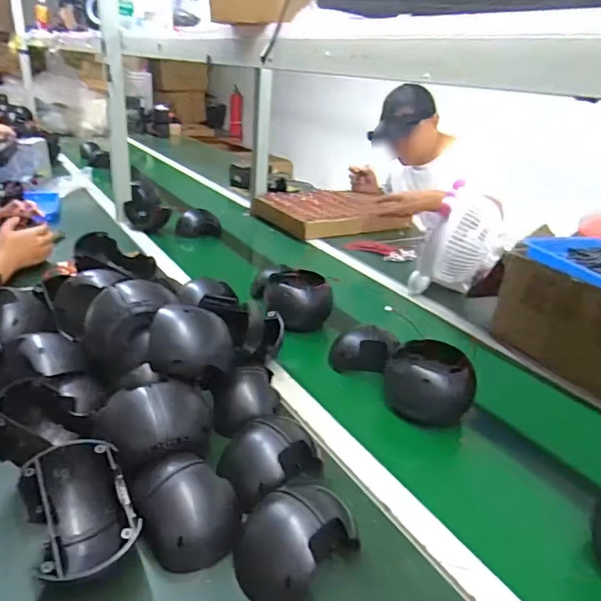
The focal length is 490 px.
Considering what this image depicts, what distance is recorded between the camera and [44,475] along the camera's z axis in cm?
48.0

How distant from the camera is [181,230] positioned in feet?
4.602

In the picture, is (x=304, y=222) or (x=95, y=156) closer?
(x=304, y=222)

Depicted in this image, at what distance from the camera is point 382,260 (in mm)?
1290

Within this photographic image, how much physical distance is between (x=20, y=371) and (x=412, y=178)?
149.3cm

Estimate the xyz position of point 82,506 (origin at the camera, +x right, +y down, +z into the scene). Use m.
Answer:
(-0.219, 0.206, 0.489)

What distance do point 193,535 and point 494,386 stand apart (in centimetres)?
57.5

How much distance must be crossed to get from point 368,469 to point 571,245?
697 mm

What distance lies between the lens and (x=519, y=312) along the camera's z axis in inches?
35.67

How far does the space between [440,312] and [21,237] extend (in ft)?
2.835

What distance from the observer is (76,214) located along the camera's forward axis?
158.8 centimetres

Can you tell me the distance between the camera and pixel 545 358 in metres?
0.878

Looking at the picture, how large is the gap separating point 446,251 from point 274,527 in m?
0.792

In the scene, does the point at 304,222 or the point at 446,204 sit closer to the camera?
the point at 446,204

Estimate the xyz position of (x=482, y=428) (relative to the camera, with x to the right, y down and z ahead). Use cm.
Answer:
(26.4, 18.5, 70.8)

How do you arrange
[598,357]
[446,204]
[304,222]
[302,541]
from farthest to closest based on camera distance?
[304,222] → [446,204] → [598,357] → [302,541]

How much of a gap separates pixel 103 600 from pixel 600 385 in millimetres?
774

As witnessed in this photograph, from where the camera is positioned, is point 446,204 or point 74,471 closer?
point 74,471

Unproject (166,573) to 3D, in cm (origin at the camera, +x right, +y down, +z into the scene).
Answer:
(-12.8, 26.0, 46.6)

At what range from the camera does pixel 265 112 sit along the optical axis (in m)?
1.513

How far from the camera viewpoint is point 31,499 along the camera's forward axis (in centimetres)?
47.1

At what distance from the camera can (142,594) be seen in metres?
0.454

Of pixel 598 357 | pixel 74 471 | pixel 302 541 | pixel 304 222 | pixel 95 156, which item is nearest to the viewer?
pixel 302 541
